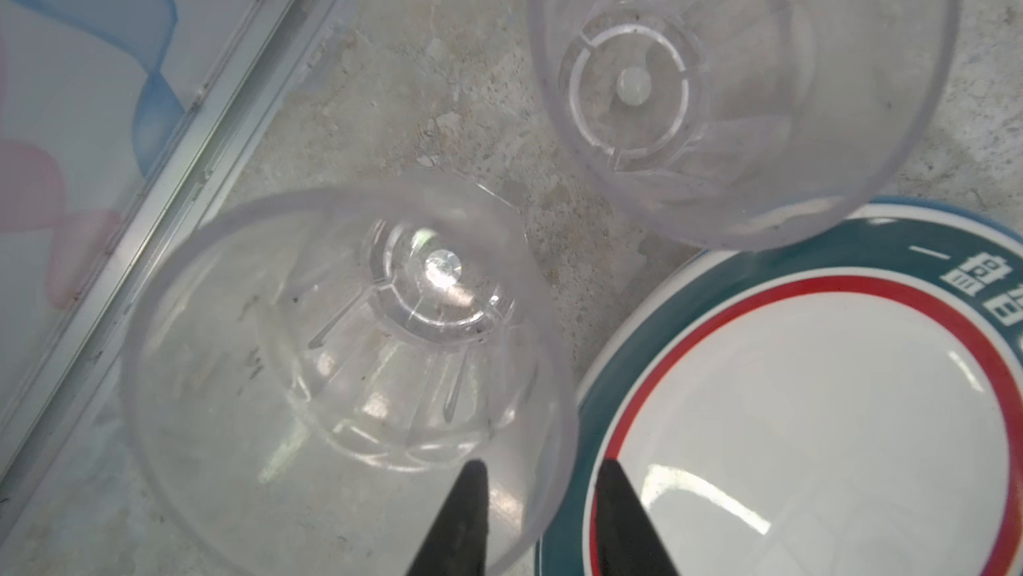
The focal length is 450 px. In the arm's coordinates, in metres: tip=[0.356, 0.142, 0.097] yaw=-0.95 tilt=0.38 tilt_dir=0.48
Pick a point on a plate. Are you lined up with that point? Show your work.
Plate: pixel (854, 402)
Going straight down, the gripper lands at: (524, 343)
Offset right in the picture ≈ 0.116 m
Offset up in the picture ≈ -0.012 m
Picture right, in the arm's axes = (cos(yaw), sin(yaw)) = (cos(-0.95), sin(-0.95)) = (0.582, -0.813)
Picture up, in the arm's axes = (-sin(yaw), cos(yaw)) = (0.813, 0.582)
Move = offset right × picture right + offset up × picture up = 0.116 × (0.582, -0.813) + (-0.012) × (0.813, 0.582) = (0.058, -0.101) m
New position = tip + move = (0.356, 0.142) + (0.058, -0.101) = (0.414, 0.041) m
Length of the move = √(0.058² + (-0.101)²) = 0.116 m
Lined up (within 0.02 m)? 0.116 ≥ 0.02, so no
